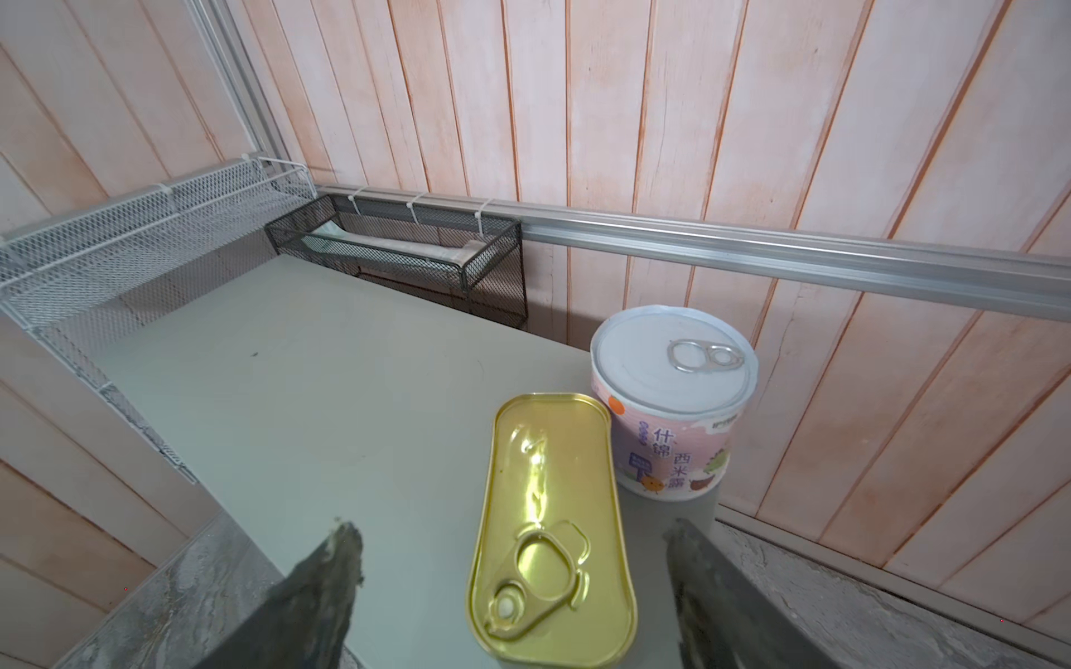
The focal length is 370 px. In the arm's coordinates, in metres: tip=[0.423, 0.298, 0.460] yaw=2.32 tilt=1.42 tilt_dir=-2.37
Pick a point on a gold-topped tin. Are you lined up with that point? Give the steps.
Gold-topped tin: at (552, 597)
Going straight down, the gripper lands at: (522, 613)
Offset right in the image ≈ 0.010 m
Offset up in the image ≈ 0.003 m
Image right, in the arm's axes = (cos(yaw), sin(yaw)) = (cos(2.32), sin(2.32)) = (-0.681, 0.732)
Image up, in the arm's axes = (-sin(yaw), cos(yaw)) = (-0.732, -0.681)
Move = offset right · image right + offset up · image up = 0.010 · (-0.681, 0.732) + 0.003 · (-0.732, -0.681) = (-0.009, 0.005) m
Goal = tip + move = (0.423, 0.298) + (-0.009, 0.005) = (0.414, 0.303) m
Distance to move = √((-0.009)² + 0.005²) = 0.010 m
Lined up (within 0.02 m)? 0.010 < 0.02, so yes
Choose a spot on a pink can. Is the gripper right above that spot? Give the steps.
Pink can: at (675, 368)
Going straight down, the gripper lands at: (522, 613)
Offset right in the image ≈ 0.076 m
Offset up in the image ≈ 0.085 m
Image right, in the arm's axes = (cos(yaw), sin(yaw)) = (cos(2.32), sin(2.32)) = (-0.681, 0.732)
Image up, in the arm's axes = (-sin(yaw), cos(yaw)) = (-0.732, -0.681)
Move = offset right · image right + offset up · image up = 0.076 · (-0.681, 0.732) + 0.085 · (-0.732, -0.681) = (-0.114, -0.002) m
Goal = tip + move = (0.423, 0.298) + (-0.114, -0.002) = (0.309, 0.296) m
Distance to move = √((-0.114)² + (-0.002)²) = 0.114 m
Lined up (within 0.02 m)? 0.114 ≥ 0.02, so no
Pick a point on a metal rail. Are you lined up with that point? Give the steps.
Metal rail: at (887, 261)
Going straight down, the gripper lands at: (522, 613)
Offset right in the image ≈ 0.285 m
Offset up in the image ≈ 0.209 m
Image right, in the arm's axes = (cos(yaw), sin(yaw)) = (cos(2.32), sin(2.32)) = (-0.681, 0.732)
Image up, in the arm's axes = (-sin(yaw), cos(yaw)) = (-0.732, -0.681)
Move = offset right · image right + offset up · image up = 0.285 · (-0.681, 0.732) + 0.209 · (-0.732, -0.681) = (-0.347, 0.066) m
Goal = tip + move = (0.423, 0.298) + (-0.347, 0.066) = (0.076, 0.364) m
Distance to move = √((-0.347)² + 0.066²) = 0.353 m
Lined up (within 0.02 m)? 0.353 ≥ 0.02, so no
